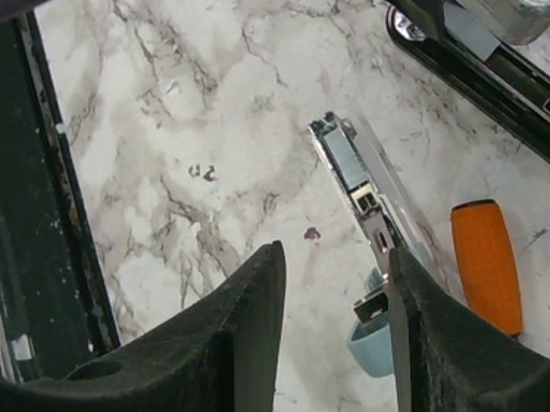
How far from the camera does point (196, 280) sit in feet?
1.16

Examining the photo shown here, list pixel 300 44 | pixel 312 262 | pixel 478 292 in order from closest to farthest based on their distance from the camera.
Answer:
1. pixel 478 292
2. pixel 312 262
3. pixel 300 44

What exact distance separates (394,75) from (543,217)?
114 millimetres

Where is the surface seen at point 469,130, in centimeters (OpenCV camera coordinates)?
(10.4, -4.0, 29.5)

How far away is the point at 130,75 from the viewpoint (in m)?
0.41

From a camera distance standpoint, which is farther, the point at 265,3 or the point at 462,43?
the point at 265,3

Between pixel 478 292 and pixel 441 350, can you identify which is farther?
pixel 478 292

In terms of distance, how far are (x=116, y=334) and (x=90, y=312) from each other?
0.03 meters

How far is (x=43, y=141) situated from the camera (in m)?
0.43

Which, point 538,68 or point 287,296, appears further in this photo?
point 287,296

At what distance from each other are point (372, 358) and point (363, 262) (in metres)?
0.12

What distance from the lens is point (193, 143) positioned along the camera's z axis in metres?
0.37

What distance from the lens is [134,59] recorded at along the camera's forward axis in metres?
0.41

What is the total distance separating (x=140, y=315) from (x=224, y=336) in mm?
289

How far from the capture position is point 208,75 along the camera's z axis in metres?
0.38

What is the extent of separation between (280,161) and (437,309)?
0.825ft

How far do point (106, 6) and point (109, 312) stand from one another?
217mm

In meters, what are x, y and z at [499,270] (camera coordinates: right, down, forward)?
(0.103, 0.030, 0.254)

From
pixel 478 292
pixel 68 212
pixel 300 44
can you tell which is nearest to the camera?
pixel 478 292

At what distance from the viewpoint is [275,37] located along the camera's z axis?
0.36 meters

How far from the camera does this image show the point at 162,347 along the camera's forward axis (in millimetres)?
88

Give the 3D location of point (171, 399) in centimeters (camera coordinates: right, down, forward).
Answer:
(-1.1, 2.1, 6.6)

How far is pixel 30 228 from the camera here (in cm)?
42.0
